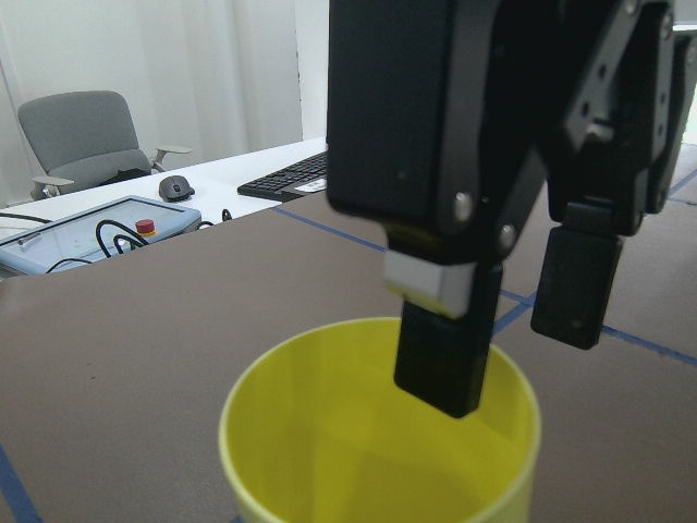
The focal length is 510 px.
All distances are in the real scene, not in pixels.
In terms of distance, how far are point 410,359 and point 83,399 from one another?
320 millimetres

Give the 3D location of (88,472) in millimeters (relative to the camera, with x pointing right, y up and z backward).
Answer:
(-156, -126, -304)

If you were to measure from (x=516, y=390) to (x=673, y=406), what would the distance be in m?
0.29

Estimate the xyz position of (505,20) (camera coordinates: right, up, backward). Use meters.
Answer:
(0.032, 0.050, -0.104)

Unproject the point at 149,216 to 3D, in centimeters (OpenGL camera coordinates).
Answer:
(-34.5, 8.2, -87.8)

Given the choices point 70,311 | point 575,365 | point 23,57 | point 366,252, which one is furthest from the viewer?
point 23,57

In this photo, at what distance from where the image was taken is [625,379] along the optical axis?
0.37m

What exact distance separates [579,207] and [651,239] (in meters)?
0.51

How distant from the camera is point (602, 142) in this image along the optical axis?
156 mm

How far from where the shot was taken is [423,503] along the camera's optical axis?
0.15 meters

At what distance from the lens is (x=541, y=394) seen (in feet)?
1.16

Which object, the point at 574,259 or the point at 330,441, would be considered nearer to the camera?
the point at 330,441

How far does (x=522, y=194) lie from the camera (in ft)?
0.36

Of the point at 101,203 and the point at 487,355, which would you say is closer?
the point at 487,355

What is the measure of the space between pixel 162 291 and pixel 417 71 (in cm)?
46.7

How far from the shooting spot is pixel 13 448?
12.66 inches

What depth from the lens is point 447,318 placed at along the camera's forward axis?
120 millimetres

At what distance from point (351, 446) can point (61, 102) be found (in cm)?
196.3

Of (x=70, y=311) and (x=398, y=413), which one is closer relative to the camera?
(x=398, y=413)

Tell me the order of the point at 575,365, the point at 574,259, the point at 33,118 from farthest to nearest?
1. the point at 33,118
2. the point at 575,365
3. the point at 574,259

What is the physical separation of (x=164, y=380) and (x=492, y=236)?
0.33 metres

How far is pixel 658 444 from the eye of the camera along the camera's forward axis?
311 mm

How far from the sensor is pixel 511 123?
0.11m
